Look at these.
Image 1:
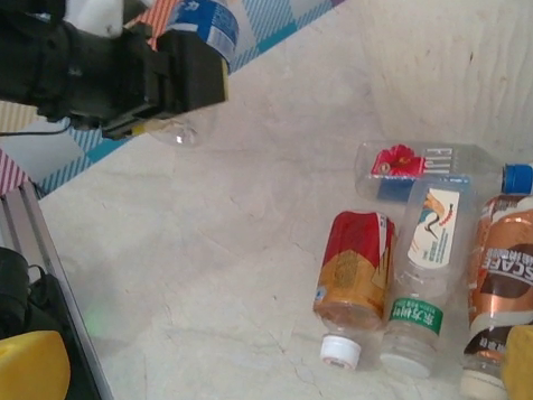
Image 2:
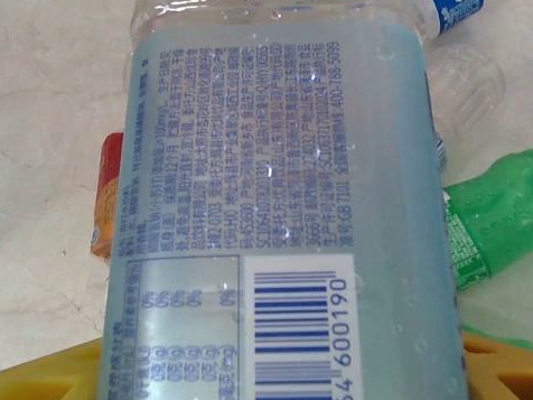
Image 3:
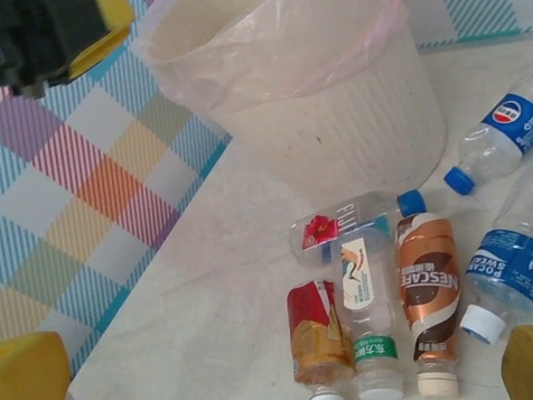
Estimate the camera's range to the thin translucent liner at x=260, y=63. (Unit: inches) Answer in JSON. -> {"value_in": 14.6}
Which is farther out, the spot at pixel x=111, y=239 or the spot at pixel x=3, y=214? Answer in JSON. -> {"value": "spot at pixel x=111, y=239"}
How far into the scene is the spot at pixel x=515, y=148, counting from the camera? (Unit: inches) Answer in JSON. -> {"value_in": 17.3}
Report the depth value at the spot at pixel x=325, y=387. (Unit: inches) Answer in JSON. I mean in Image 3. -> {"value_in": 16.4}
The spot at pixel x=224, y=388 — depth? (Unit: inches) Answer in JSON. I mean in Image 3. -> {"value_in": 21.0}
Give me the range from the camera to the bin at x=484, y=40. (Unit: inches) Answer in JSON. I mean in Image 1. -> {"value_in": 12.9}
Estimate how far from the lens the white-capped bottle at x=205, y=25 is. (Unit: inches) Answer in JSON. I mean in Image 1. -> {"value_in": 13.8}
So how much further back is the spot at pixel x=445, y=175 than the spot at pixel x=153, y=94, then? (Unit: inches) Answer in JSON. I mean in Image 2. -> {"value_in": 10.1}
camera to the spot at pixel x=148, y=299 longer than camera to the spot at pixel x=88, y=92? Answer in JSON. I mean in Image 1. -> {"value": true}
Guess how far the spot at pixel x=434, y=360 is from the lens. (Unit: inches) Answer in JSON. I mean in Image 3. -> {"value_in": 14.6}
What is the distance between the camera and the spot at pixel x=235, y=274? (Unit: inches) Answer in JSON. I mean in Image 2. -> {"value_in": 2.3}
